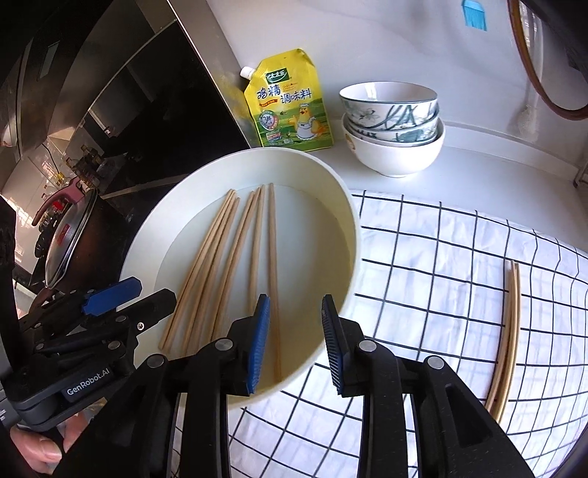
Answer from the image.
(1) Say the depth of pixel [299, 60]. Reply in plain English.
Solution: The distance between the camera and pixel [299, 60] comes out to 248 mm.
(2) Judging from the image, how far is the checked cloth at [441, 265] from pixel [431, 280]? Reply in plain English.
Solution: The distance separating the checked cloth at [441, 265] and pixel [431, 280] is roughly 22 mm.
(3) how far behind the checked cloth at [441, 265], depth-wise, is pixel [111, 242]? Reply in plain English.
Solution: The range offset of pixel [111, 242] beyond the checked cloth at [441, 265] is 63 mm.
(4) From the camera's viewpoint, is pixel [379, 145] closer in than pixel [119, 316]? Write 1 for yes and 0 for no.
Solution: 0
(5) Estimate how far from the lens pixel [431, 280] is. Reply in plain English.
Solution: The z-distance from the camera to pixel [431, 280] is 201 mm.
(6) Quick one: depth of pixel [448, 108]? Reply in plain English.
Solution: From the lens, pixel [448, 108] is about 236 mm away.
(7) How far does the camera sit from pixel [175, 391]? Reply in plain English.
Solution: Pixel [175, 391] sits 60 mm from the camera.
